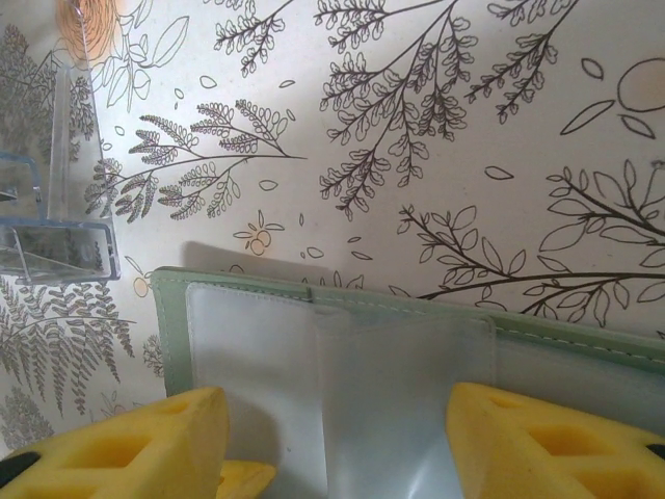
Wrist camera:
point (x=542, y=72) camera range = 7.6cm.
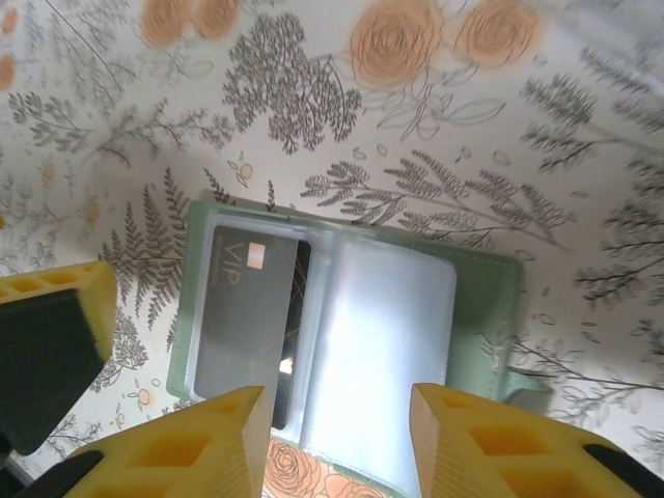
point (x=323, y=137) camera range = 18.4cm.
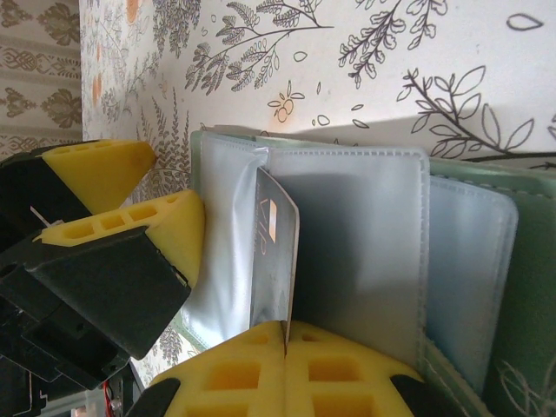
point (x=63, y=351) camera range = 12.7cm.
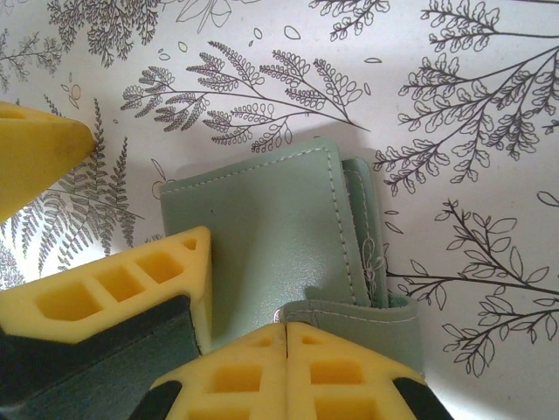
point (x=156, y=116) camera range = 14.2cm.
